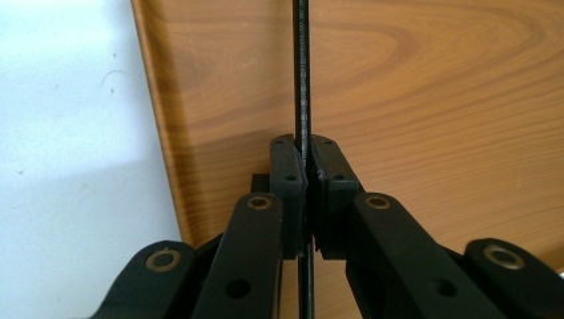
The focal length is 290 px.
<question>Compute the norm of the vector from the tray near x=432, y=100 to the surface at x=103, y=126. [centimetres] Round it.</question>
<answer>14 cm.</answer>
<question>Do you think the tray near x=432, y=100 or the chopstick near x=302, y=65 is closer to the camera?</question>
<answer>The chopstick.</answer>
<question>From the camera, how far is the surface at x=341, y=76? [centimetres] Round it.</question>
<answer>12 cm.</answer>
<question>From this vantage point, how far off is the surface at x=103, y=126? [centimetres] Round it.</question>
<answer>10 cm.</answer>
